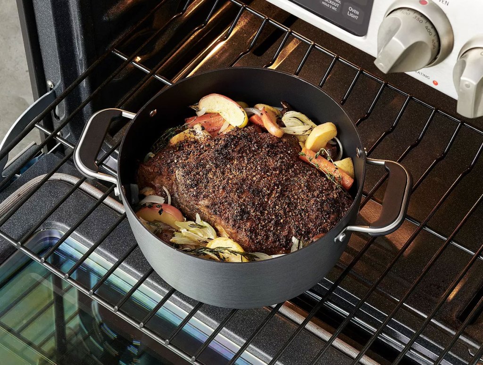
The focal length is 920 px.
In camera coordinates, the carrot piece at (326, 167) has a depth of 100.2 cm.
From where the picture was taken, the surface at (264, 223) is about 95.1 cm away.
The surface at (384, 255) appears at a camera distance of 107.7 cm.
